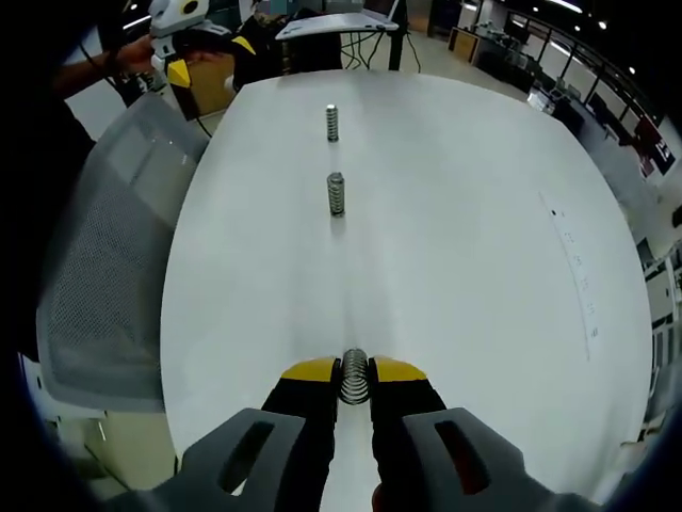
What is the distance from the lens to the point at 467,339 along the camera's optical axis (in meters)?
0.189

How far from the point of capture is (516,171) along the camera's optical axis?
0.951 ft

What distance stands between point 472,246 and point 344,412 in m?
0.216

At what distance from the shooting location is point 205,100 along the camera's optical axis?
58.46 inches

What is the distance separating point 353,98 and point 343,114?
2.78 inches

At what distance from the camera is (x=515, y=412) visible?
6.02 inches

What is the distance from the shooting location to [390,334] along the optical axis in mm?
193

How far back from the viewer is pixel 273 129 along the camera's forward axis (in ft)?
1.017

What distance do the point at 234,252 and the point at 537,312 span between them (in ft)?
1.179

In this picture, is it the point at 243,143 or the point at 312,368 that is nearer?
the point at 312,368

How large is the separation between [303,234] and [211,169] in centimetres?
20.2

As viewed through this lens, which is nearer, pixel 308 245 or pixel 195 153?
pixel 308 245

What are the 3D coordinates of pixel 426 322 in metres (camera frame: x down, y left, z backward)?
(0.058, -0.072, -0.197)

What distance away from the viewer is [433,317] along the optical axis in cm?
19.9

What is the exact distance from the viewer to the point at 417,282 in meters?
0.212

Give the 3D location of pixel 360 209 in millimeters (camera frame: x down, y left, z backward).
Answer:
(-56, -12, -245)

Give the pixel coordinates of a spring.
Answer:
(354, 376)

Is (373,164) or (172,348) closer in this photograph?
(172,348)
